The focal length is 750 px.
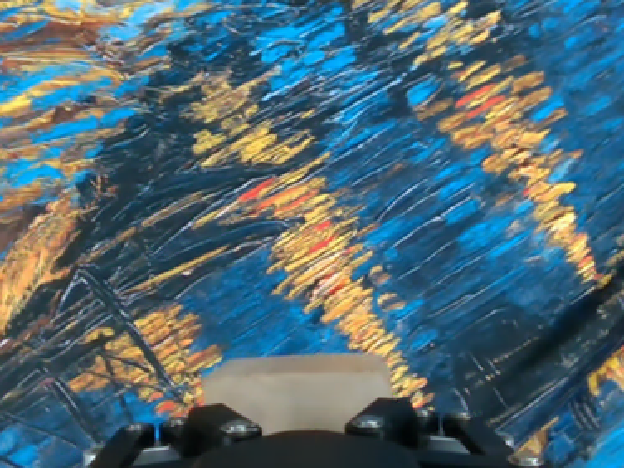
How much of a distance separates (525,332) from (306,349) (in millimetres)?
141

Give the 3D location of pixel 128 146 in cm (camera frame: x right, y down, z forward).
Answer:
(-10.6, -5.0, 43.0)

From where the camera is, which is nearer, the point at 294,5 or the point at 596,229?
the point at 294,5

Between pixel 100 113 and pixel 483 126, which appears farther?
pixel 483 126

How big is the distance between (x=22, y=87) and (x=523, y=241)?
1.031ft

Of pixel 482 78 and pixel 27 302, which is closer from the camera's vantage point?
pixel 27 302

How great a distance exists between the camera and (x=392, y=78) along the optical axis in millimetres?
453

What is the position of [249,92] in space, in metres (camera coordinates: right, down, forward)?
(-0.037, -0.083, 0.439)

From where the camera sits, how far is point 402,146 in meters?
0.46

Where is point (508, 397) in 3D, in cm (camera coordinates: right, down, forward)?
(12.5, 10.4, 47.9)

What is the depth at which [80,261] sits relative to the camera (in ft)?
1.42

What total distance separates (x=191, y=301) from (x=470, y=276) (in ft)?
0.57

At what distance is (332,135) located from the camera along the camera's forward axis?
1.476ft

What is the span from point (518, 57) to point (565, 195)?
3.61 inches

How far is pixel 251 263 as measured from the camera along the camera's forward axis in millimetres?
450

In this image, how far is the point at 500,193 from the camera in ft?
1.55

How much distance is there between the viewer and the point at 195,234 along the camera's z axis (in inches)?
17.40

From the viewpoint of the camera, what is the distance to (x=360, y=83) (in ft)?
1.48

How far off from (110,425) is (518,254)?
27.1cm

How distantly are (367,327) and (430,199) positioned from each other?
8.8 centimetres

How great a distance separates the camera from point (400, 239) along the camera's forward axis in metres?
0.46
